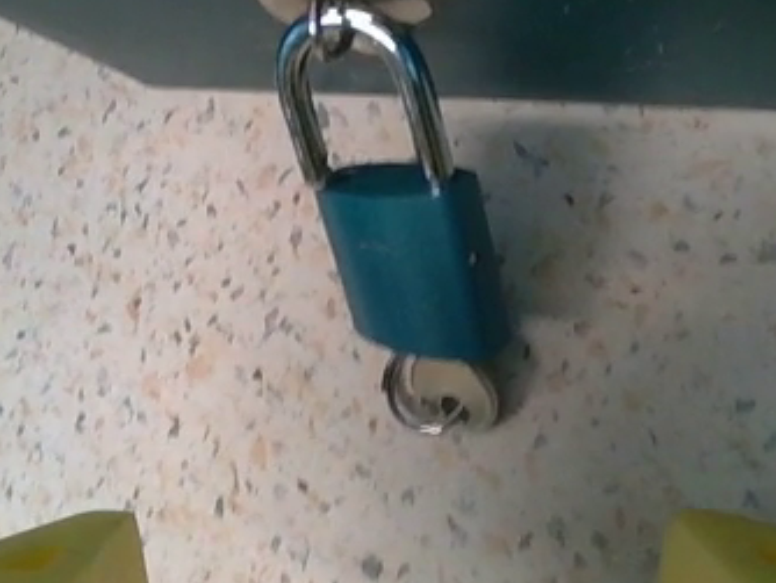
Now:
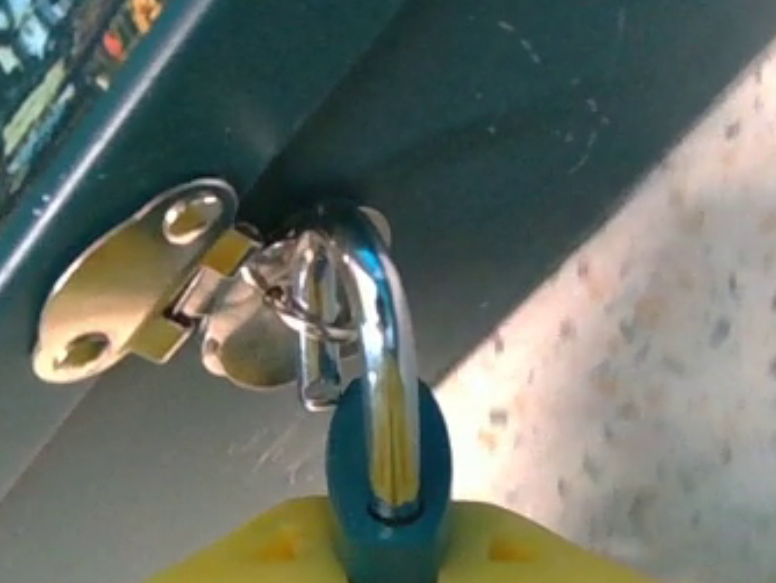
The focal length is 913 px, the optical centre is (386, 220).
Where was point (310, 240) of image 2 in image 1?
moved
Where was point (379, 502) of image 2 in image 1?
moved
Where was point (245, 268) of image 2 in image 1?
moved
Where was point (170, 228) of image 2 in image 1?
moved
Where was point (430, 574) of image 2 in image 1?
on the gripper
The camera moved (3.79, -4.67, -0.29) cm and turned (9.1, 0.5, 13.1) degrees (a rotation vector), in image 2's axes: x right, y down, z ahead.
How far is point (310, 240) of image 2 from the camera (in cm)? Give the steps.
Match in image 1: it moved, so can't triangulate
Depth ~ 8.2 cm
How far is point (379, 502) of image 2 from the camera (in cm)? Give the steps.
Match in image 1: it moved, so can't triangulate
Depth ~ 7.4 cm
